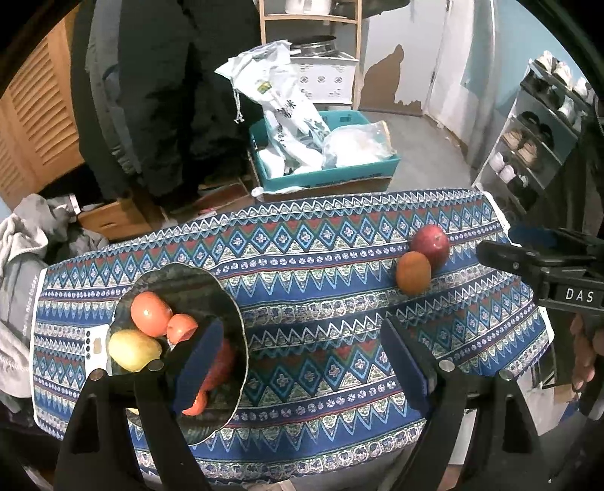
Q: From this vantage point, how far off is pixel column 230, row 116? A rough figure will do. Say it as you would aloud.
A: four hundred sixty-six millimetres
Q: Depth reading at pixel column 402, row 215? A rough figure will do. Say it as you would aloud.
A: three hundred ninety-seven millimetres
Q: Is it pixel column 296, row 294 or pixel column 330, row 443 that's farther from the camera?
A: pixel column 296, row 294
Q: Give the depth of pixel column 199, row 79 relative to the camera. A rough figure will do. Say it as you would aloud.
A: three hundred seventy-nine millimetres
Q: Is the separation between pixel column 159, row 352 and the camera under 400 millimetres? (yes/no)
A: yes
